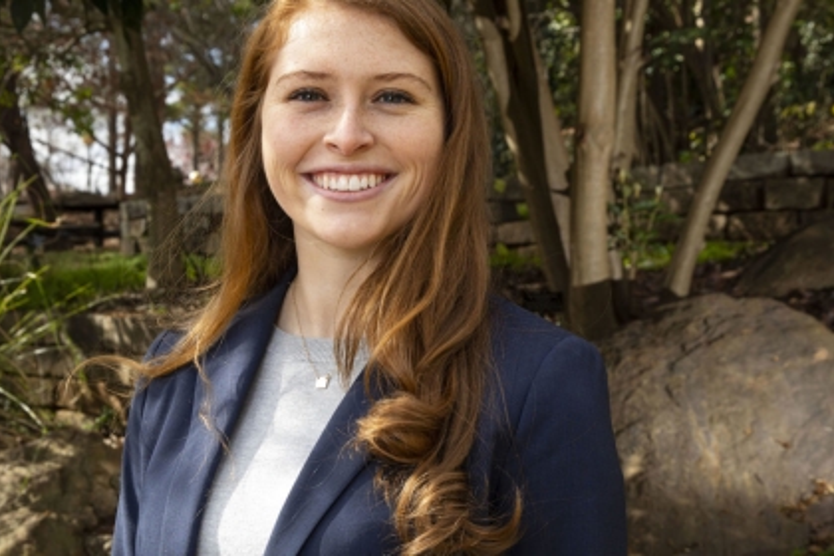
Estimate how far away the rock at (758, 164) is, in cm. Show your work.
Edge pixels: (730, 168), (789, 163)
Real span ≈ 36.7 cm
Apparent span = √((789 − 730)² + (168 − 163)²) = 59 px
Focal length ≈ 1170 px
Depth = focal length × real span / apparent span = 1170 × 36.7 / 59 = 727.8 cm
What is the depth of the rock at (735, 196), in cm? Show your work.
Edge pixels: (719, 196), (761, 196)
Real span ≈ 26.2 cm
Apparent span = 761 − 719 = 42 px
Depth = focal length × real span / apparent span = 1170 × 26.2 / 42 = 729.9 cm
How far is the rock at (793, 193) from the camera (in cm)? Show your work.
Edge pixels: (763, 193), (822, 193)
Real span ≈ 35.9 cm
Apparent span = 822 − 763 = 59 px
Depth = focal length × real span / apparent span = 1170 × 35.9 / 59 = 711.9 cm
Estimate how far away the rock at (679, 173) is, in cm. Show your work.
Edge pixels: (658, 176), (703, 174)
Real span ≈ 28.4 cm
Apparent span = √((703 − 658)² + (176 − 174)²) = 45 px
Depth = focal length × real span / apparent span = 1170 × 28.4 / 45 = 738.4 cm
